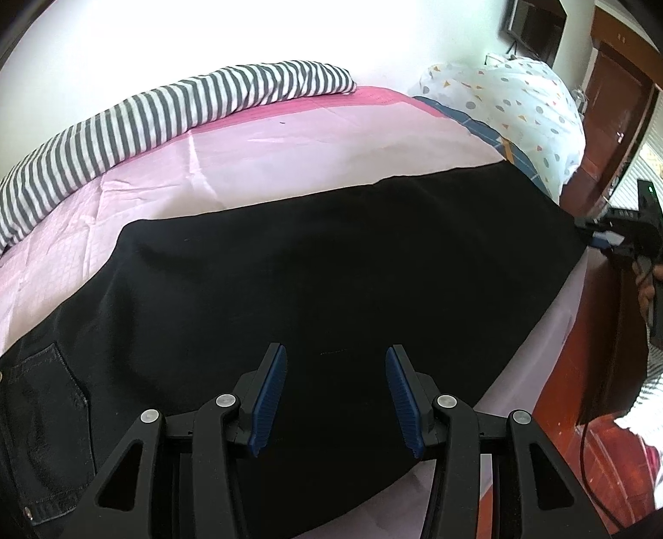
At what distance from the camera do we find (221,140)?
30.9cm

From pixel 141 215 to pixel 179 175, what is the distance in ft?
0.226

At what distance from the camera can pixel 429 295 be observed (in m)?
0.172

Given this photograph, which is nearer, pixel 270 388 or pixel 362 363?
pixel 270 388

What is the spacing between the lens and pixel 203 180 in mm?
248

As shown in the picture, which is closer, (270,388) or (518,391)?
(270,388)

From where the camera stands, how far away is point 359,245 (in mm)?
196

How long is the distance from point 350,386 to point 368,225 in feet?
0.414

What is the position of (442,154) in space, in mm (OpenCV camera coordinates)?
(158, -167, 332)

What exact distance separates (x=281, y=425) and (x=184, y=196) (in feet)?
0.748

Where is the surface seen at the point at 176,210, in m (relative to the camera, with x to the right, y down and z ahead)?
(-0.148, -0.058, 0.218)

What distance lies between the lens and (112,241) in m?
0.191

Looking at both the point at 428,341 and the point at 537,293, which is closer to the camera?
the point at 428,341

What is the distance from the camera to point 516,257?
20.6 cm

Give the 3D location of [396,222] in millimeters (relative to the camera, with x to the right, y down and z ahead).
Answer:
(54, -39, 214)

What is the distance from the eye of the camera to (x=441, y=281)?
0.593 feet

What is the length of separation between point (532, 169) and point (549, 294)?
50.2cm

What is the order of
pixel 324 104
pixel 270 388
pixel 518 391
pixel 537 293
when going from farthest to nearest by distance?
1. pixel 324 104
2. pixel 537 293
3. pixel 518 391
4. pixel 270 388

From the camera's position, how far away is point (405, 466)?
10.2 cm

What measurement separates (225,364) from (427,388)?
10.8 cm

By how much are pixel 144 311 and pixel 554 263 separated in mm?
370

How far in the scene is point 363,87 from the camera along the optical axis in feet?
1.672

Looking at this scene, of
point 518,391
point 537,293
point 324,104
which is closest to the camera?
point 518,391
